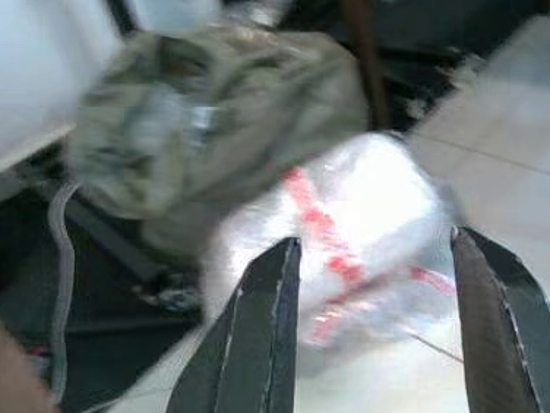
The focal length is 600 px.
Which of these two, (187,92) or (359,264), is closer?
(359,264)

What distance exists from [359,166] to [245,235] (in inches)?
9.35

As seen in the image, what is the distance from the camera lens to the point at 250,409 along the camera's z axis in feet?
0.238

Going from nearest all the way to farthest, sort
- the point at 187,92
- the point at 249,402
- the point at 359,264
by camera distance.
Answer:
the point at 249,402
the point at 359,264
the point at 187,92

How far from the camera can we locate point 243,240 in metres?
1.070

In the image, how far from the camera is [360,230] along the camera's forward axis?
1.009m

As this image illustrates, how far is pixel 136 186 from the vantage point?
3.376 ft

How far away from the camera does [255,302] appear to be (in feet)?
0.293

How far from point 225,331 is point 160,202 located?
936mm

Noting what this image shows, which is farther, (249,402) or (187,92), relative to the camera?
(187,92)

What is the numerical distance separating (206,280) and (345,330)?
0.270m

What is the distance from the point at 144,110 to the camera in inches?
46.17

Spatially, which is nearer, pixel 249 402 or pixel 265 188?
pixel 249 402

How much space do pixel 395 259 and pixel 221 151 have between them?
360 millimetres

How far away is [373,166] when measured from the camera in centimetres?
106.0

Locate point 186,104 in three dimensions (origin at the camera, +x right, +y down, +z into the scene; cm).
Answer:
(-16.7, -19.4, 115.3)

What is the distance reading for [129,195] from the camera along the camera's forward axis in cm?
102.2

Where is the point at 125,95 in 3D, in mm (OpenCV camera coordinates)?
(-290, -215, 1186)

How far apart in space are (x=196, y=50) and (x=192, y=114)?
0.787ft

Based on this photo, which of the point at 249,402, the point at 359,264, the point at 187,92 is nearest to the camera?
the point at 249,402

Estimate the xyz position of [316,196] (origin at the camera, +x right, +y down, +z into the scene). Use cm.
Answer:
(7.5, -1.7, 107.0)

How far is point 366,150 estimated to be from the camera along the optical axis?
108.2cm

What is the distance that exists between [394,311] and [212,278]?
1.112ft
